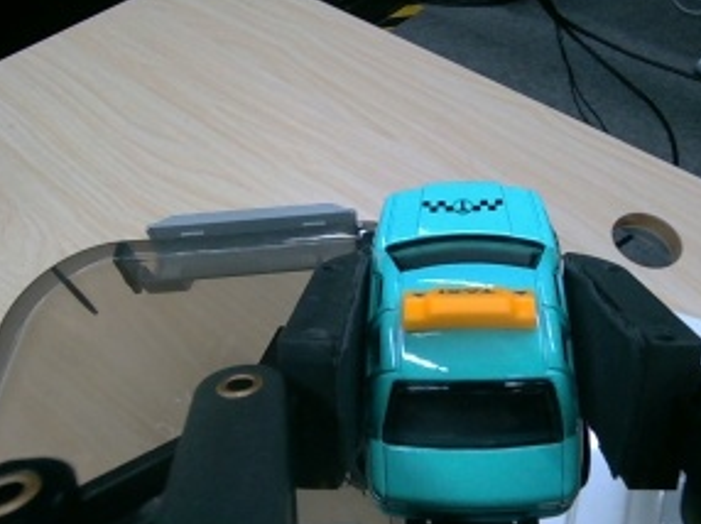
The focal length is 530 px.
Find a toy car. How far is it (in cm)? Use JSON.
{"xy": [466, 358], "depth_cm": 8.2}
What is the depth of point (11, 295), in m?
0.34
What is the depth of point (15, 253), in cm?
36.2
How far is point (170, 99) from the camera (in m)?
0.46
